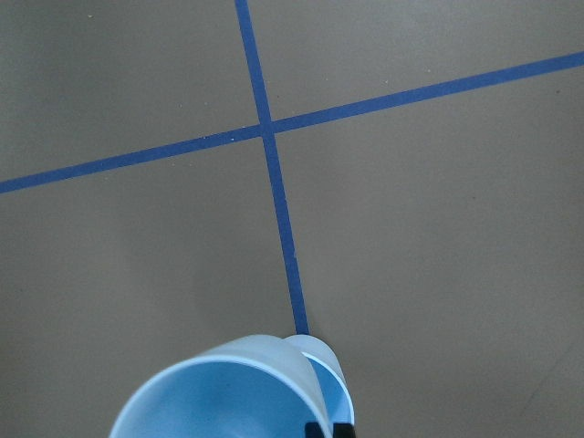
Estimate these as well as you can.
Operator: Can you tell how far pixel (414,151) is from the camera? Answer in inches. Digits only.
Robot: 13
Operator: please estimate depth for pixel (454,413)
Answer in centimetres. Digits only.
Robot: 31
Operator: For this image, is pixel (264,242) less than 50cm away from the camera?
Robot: Yes
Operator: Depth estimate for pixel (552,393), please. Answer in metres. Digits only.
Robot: 0.30
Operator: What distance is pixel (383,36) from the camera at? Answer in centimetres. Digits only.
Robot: 33
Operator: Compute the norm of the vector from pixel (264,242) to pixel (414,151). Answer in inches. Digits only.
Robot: 5
